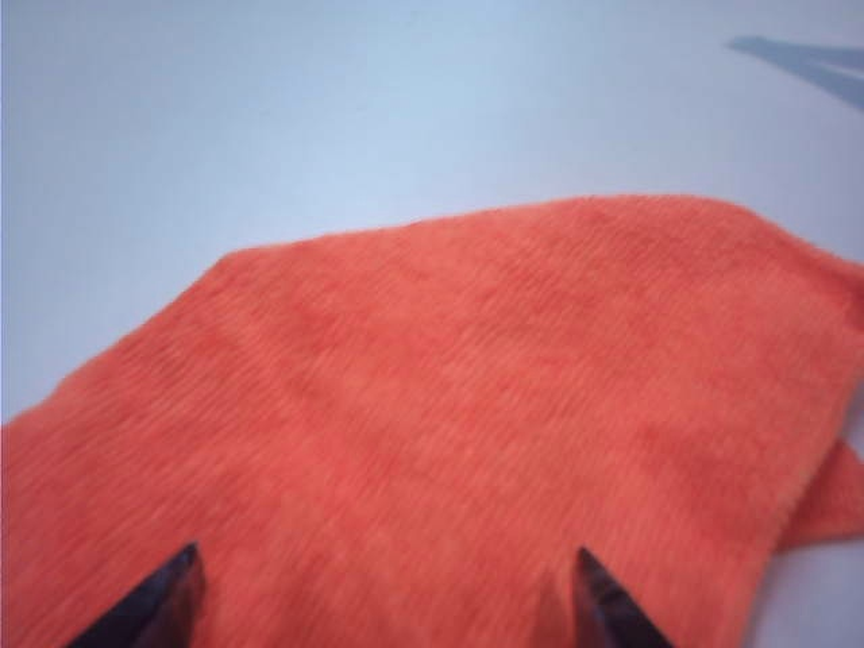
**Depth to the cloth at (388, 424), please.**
14.0 cm

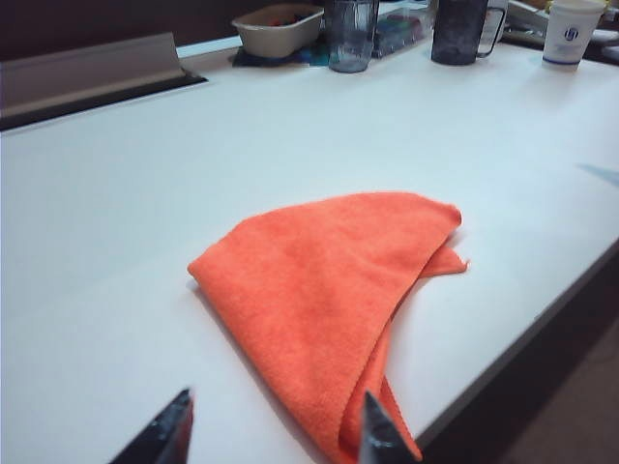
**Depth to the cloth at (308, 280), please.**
28.2 cm

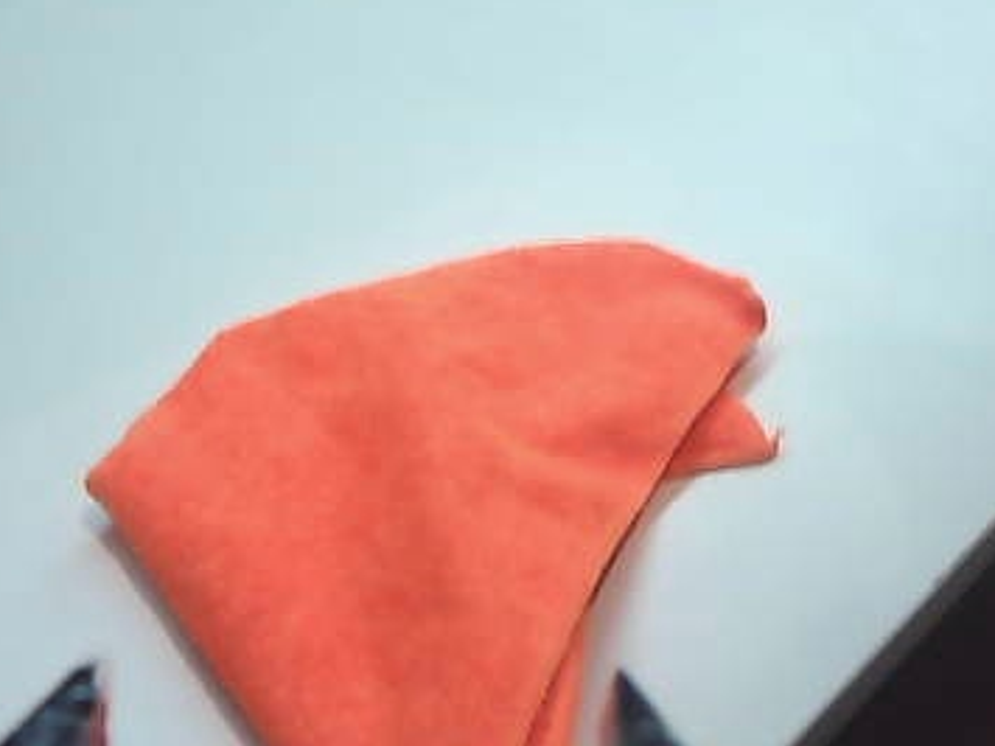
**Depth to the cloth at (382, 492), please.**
34.0 cm

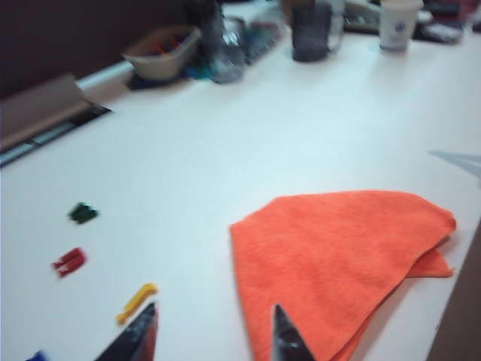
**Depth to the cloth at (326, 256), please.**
31.0 cm

